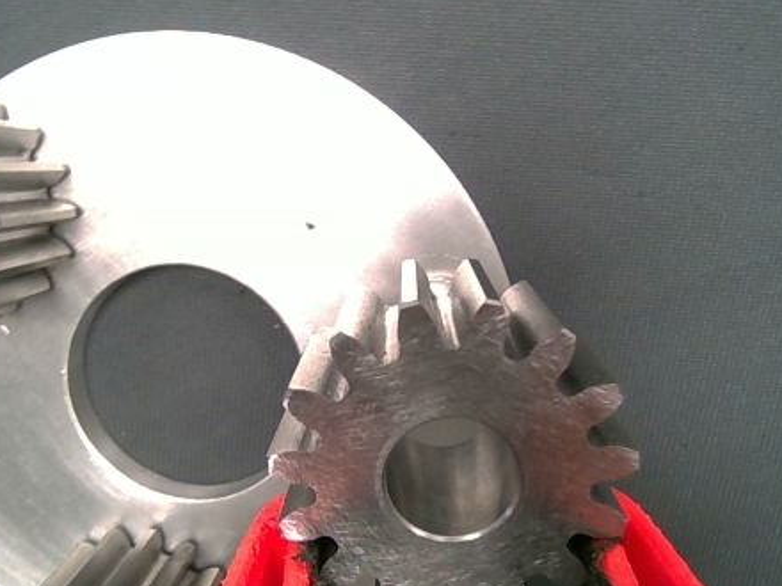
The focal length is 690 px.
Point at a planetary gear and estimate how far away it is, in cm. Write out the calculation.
Pixel: (434, 519)
Opposite edges: (333, 577), (568, 333)
Size in the image = sqrt((568 - 333)**2 + (577 - 333)**2) = 339 px
Actual size ~ 3.8 cm
Depth = focal length * actual size / size in the image = 690 * 3.8 / 339 = 7.7 cm
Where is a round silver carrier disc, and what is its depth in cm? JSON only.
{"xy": [224, 155], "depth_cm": 13.0}
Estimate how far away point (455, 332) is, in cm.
7.3
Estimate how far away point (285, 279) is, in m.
0.135
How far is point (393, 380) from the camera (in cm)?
7.2
